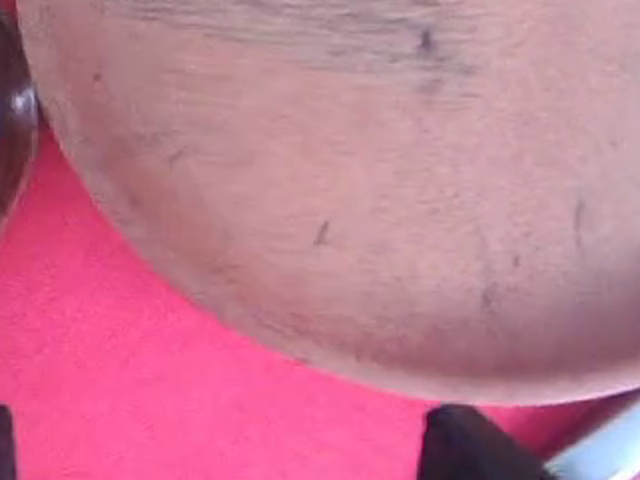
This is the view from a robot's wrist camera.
Operator: Where in the image can you see the cloth? If something is missing from the image, reply missing.
Robot: 156,441
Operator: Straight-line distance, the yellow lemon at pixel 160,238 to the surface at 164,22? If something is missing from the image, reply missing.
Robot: missing
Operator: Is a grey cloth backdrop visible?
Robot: no
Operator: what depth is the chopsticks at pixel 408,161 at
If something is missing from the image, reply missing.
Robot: missing
Operator: How far would I have to move to get from the surface at 501,397 to the surface at 493,130 in a straight line?
Robot: ~4.5 cm
